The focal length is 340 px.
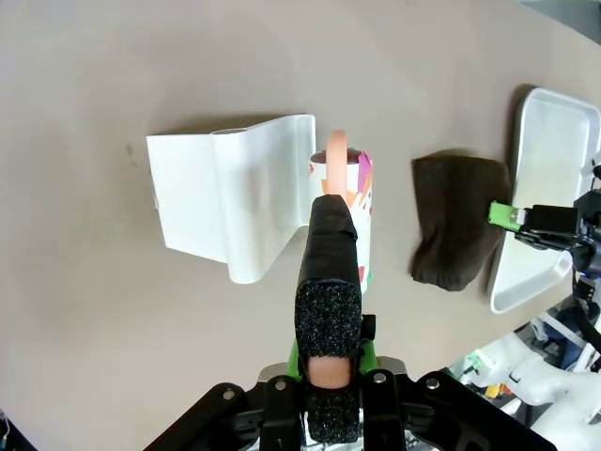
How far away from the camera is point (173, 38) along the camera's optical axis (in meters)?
0.233

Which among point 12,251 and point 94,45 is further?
point 12,251

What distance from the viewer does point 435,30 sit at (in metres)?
0.302

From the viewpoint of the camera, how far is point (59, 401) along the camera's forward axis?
1.056ft

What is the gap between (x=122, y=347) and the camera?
32.5 cm

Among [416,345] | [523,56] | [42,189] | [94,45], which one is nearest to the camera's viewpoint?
[94,45]

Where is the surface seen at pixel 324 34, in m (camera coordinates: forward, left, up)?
(0.272, -0.021, 0.177)

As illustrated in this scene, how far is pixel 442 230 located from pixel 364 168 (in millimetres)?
234

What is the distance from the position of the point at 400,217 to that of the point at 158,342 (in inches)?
12.04

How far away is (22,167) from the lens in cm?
22.4

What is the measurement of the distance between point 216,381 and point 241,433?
327 mm

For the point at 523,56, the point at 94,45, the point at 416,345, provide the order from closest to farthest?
the point at 94,45 < the point at 523,56 < the point at 416,345

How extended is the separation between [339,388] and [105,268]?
0.275 metres

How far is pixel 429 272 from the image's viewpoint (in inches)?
15.92

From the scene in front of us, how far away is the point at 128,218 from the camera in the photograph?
279 millimetres

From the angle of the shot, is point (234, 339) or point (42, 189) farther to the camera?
point (234, 339)

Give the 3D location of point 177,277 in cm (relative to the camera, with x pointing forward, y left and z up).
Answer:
(31.7, 12.0, -4.6)

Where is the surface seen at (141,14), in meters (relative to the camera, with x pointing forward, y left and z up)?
(0.215, 0.129, 0.174)

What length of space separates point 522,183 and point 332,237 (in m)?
0.452

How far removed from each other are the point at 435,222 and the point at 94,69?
0.385 meters

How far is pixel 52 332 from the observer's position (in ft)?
0.949

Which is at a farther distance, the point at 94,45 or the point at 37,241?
the point at 37,241

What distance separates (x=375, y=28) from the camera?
0.929 feet
